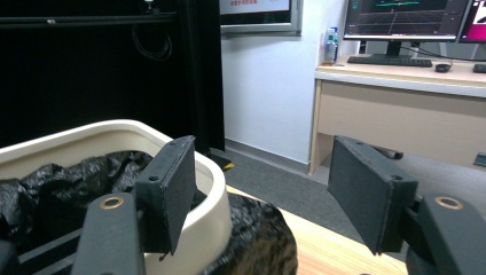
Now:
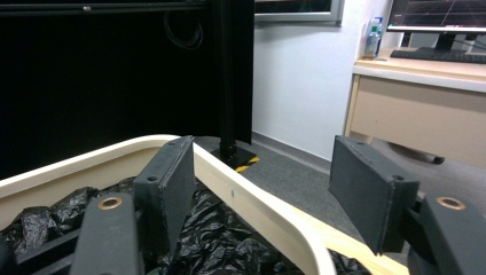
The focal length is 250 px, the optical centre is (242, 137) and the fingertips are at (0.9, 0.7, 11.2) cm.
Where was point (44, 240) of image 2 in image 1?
[15, 202]
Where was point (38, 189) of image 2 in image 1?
[9, 164]
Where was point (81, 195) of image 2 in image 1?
[47, 168]
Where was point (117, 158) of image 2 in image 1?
[80, 139]
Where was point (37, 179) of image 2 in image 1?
[6, 155]
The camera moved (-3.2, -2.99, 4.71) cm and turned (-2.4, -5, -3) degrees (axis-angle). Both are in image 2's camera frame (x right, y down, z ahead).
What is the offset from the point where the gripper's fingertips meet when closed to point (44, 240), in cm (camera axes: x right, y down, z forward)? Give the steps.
Same point in image 1: (15, 202)
Lens distortion: small
Corrected for the turn = (15, 202) rotated by (2.4, 5, 3) degrees = (51, 176)
Parallax in y = 176 - 240 = -64 px
Pixels from centre = 176 - 137 = 39 px
Depth = (focal length * move down - pixels from centre * move ahead) / parallax = (250 * (-2.99) - 39 * 4.71) / (-64) = (-747.5 - 183.69) / (-64) = -931.19 / (-64) = 14.5 cm
Right of the camera ≈ -11.6 cm
Down from the camera ≈ 6.1 cm
From the fingertips = (right, down, depth) - fingertips = (-11.6, 6.1, 14.5) - (0.9, 0.7, 11.2) = (-12.5, 5.4, 3.3) cm
Between the fingers? no
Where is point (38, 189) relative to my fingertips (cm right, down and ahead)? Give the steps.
Same point in image 1: (9, 164)
Lens distortion: small
Corrected for the turn = (9, 164) rotated by (2.4, 5, 3) degrees = (47, 141)
Parallax in y = 141 - 189 = -48 px
Pixels from centre = 141 - 137 = 4 px
Depth = (focal length * move down - pixels from centre * move ahead) / parallax = (250 * (-2.99) - 4 * 4.71) / (-48) = (-747.5 - 18.84) / (-48) = -766.34 / (-48) = 16.0 cm
Right of the camera ≈ -13.2 cm
Down from the camera ≈ 3.4 cm
From the fingertips = (right, down, depth) - fingertips = (-13.2, 3.4, 16.0) - (0.9, 0.7, 11.2) = (-14.1, 2.7, 4.8) cm
Between the fingers? no
